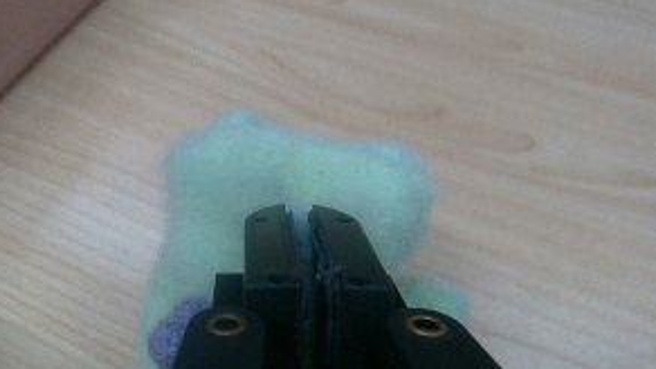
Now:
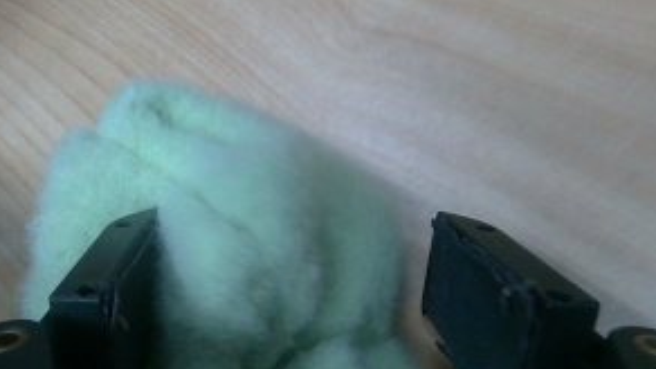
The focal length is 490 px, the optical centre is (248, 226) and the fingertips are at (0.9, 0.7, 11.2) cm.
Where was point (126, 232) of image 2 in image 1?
[279, 253]
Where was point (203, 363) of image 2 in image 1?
[329, 318]
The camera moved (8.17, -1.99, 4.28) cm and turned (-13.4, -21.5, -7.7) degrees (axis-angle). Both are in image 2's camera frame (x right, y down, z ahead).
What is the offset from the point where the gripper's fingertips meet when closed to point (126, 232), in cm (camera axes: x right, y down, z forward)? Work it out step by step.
Match in image 1: (279, 253)
Lens distortion: small
Without the rotation = (279, 253) rotated by (13.4, 21.5, 7.7) degrees = (484, 151)
Parallax in x = 484 - 126 = 358 px
Pixels from centre = 484 - 248 = 236 px
Depth = (focal length · move right - pixels from centre · move ahead) / parallax = (490 · 8.17 - 236 · 4.28) / 358 = (4003.3 - 1010.08) / 358 = 2993.22 / 358 = 8.4 cm
Right of the camera = (x - centre x) · depth / focal length = (126 - 248) · 8.4 / 490 = -2.1 cm
Down from the camera = (y - centre y) · depth / focal length = (232 - 226) · 8.4 / 490 = 0.1 cm
Offset = (right, down, depth) - fingertips = (-2.1, 0.1, 8.4) - (0.9, 0.7, 11.2) = (-3.0, -0.6, -2.8) cm
Between the fingers? maybe
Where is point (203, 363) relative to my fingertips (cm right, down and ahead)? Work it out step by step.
Match in image 1: (329, 318)
Lens distortion: small
Without the rotation = (329, 318) rotated by (13.4, 21.5, 7.7) degrees = (530, 231)
Parallax in x = 530 - 203 = 327 px
Pixels from centre = 530 - 248 = 282 px
Depth = (focal length · move right - pixels from centre · move ahead) / parallax = (490 · 8.17 - 282 · 4.28) / 327 = (4003.3 - 1206.96) / 327 = 2796.34 / 327 = 8.6 cm
Right of the camera = (x - centre x) · depth / focal length = (203 - 248) · 8.6 / 490 = -0.8 cm
Down from the camera = (y - centre y) · depth / focal length = (363 - 226) · 8.6 / 490 = 2.4 cm
Offset = (right, down, depth) - fingertips = (-0.8, 2.4, 8.6) - (0.9, 0.7, 11.2) = (-1.7, 1.7, -2.6) cm
Between the fingers? maybe
